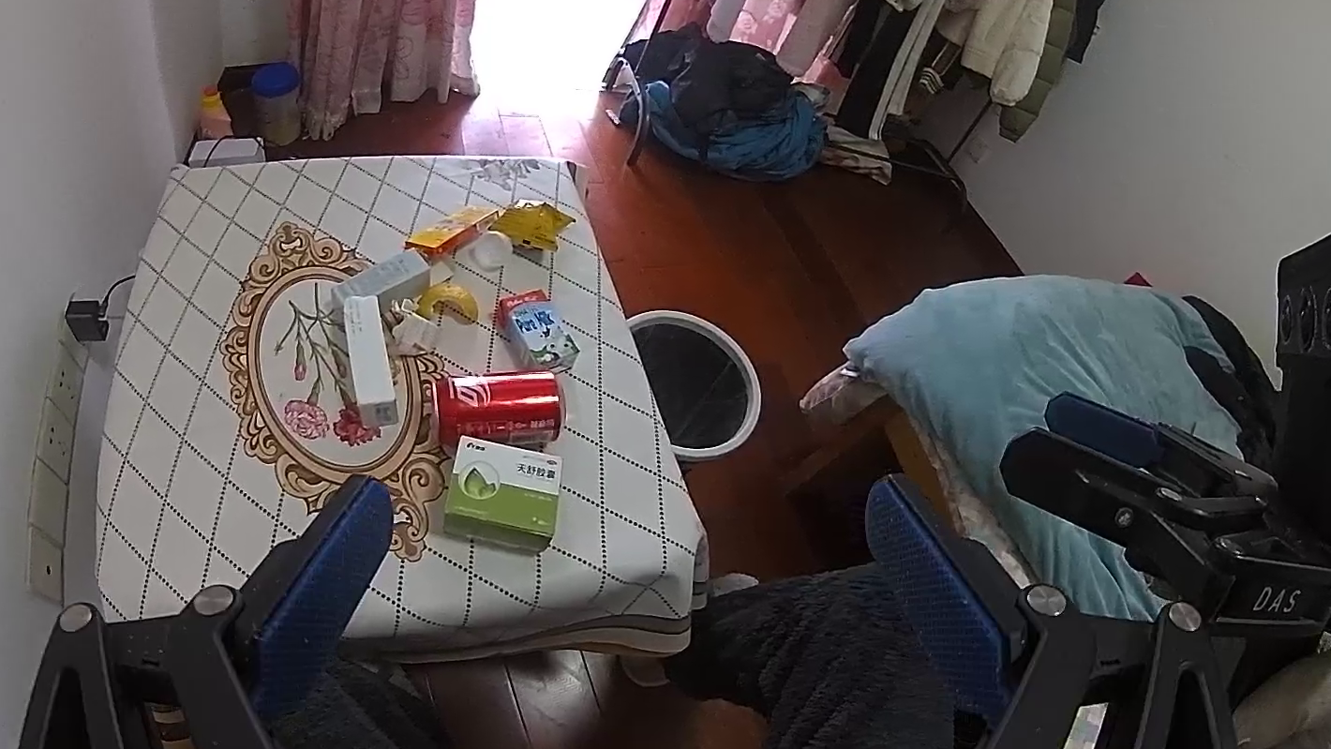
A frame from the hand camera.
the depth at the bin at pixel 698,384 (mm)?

Around 947 millimeters.

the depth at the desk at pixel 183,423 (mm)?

Around 402 millimeters.

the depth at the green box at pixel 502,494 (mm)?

Around 416 millimeters.

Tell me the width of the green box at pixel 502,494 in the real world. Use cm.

Around 8.8 centimeters.

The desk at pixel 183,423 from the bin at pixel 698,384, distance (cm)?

Around 75.5 centimeters.

